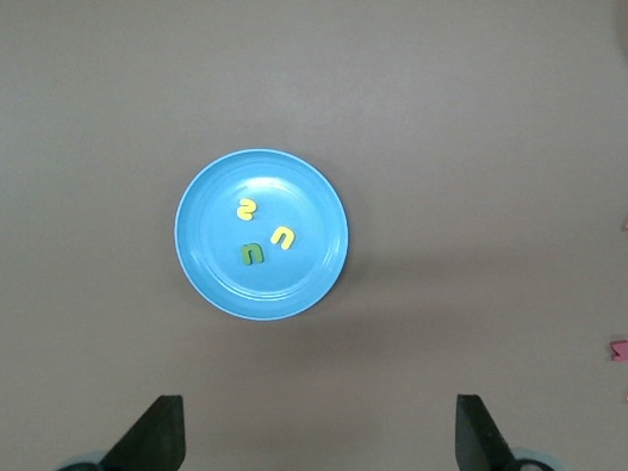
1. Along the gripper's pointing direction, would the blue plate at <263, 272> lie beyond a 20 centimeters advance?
yes
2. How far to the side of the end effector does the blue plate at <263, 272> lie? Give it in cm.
About 9.3 centimeters left.
